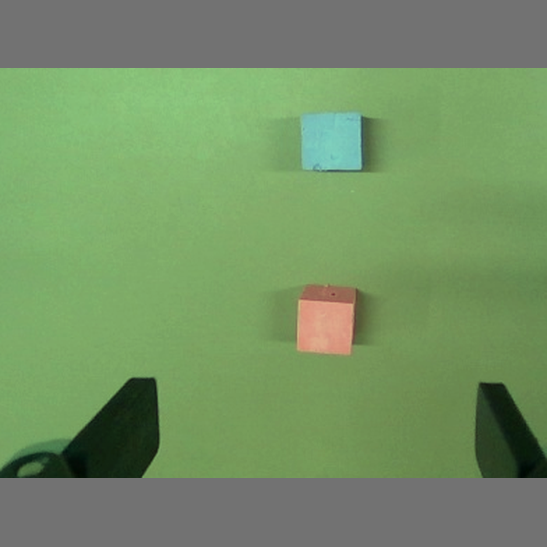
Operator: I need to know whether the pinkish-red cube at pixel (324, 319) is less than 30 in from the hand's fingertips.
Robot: Yes.
